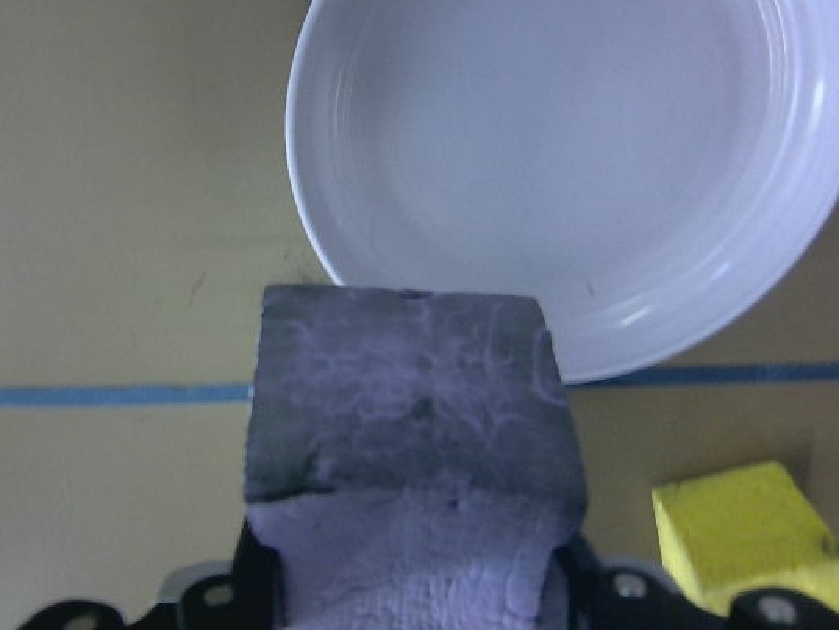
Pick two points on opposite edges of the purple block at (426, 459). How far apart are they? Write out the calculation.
True size ≈ 5.3 cm
Endpoints: (246, 459), (581, 459)
Size in the image = 581 − 246 = 335 px
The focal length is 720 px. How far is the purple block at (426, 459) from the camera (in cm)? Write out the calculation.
Depth = focal length × true size / size in the image = 720 × 5.3 / 335 = 11.4 cm
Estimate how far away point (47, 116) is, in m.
0.275
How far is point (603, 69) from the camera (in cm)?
26.3
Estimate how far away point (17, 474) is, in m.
0.347
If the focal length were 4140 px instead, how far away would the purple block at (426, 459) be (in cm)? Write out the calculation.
Depth = focal length × true size / size in the image = 4140 × 5.3 / 335 = 65.5 cm
